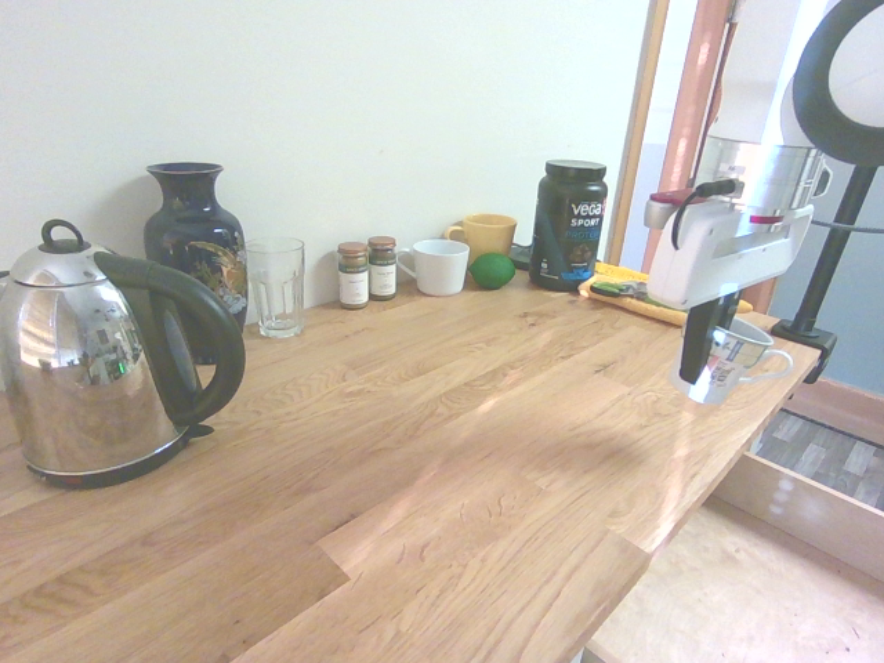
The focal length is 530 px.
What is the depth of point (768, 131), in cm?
39.5
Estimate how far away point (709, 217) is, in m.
0.397
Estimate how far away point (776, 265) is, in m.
0.502
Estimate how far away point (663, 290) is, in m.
0.423
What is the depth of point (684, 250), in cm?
40.6
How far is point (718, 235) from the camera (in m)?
0.408
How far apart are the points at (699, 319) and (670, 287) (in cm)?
9.4
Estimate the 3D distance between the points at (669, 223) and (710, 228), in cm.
3.0
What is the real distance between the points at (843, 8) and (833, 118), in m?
0.060
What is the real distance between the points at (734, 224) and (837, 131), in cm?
11.5
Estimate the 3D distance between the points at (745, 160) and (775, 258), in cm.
13.2
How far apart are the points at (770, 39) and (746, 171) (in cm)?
9.0
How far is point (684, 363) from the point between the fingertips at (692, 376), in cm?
1.8
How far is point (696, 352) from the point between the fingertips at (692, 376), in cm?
3.4
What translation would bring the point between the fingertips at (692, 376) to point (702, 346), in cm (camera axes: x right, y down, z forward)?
-0.5, -3.1, -3.1
